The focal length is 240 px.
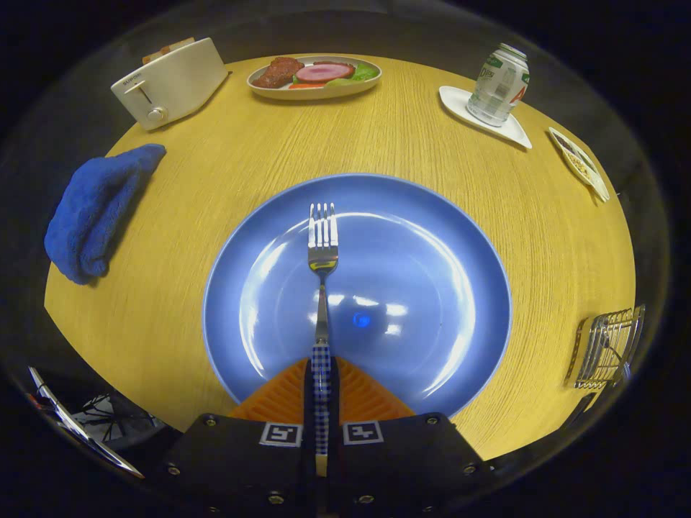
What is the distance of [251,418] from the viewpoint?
0.068 metres

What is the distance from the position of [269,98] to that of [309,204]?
0.257 m

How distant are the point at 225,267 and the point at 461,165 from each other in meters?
0.234

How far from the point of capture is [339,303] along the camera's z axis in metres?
0.154

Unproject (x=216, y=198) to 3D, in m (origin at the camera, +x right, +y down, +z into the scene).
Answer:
(-0.121, -0.068, 0.194)

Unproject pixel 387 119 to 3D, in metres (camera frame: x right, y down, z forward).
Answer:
(0.053, -0.185, 0.224)

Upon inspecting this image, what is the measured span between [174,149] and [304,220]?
264 millimetres

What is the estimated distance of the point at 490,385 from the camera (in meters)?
0.135

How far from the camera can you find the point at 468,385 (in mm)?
123

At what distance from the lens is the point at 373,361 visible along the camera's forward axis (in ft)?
0.464

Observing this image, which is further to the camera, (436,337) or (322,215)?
(322,215)

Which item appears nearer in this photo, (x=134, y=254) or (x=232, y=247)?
(x=232, y=247)

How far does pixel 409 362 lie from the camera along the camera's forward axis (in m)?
0.140

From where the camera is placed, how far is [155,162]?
0.706 feet

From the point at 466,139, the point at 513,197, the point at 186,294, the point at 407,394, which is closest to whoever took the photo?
the point at 407,394

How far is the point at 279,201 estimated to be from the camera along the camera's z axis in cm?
15.1

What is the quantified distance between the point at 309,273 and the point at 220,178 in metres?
0.153
